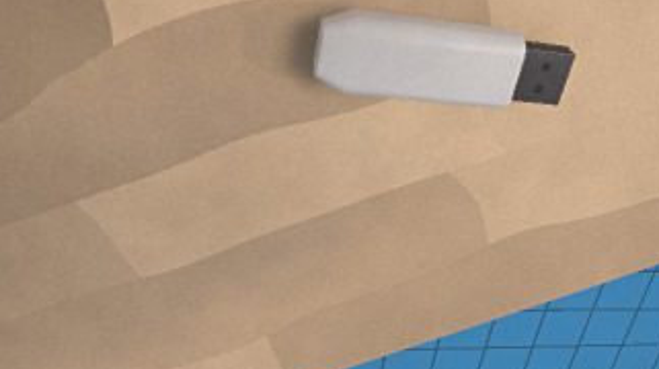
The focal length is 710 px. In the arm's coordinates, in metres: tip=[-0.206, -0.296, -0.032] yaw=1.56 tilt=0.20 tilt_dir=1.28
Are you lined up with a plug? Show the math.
Plug: pixel (438, 60)
Going straight down, the gripper lands at: (301, 121)
Error right in the image: about 0.026 m
Error up in the image: about 0.017 m
Image right, in the arm's axes = (cos(yaw), sin(yaw)) = (cos(1.56), sin(1.56)) = (0.011, 1.000)
Image up, in the arm's axes = (-sin(yaw), cos(yaw)) = (-1.000, 0.011)
Move = error right * image right + error up * image up = 0.026 * (0.011, 1.000) + 0.017 * (-1.000, 0.011) = (-0.017, 0.026) m
New position = tip + move = (-0.206, -0.296) + (-0.017, 0.026) = (-0.223, -0.270) m
Length of the move = sqrt((-0.017)^2 + 0.026^2) = 0.031 m
Lined up (within 0.02 m)? 0.031 >= 0.02, so no
